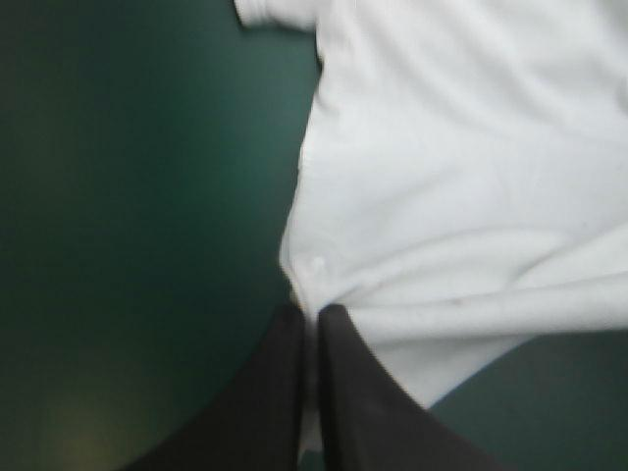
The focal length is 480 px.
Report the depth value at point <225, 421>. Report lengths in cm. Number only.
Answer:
7.0
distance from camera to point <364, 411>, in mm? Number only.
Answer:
73
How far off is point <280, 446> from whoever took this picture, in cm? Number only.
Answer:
6.4
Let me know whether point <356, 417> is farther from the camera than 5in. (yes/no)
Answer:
no
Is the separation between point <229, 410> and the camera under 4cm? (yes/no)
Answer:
no
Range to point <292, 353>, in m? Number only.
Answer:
0.093
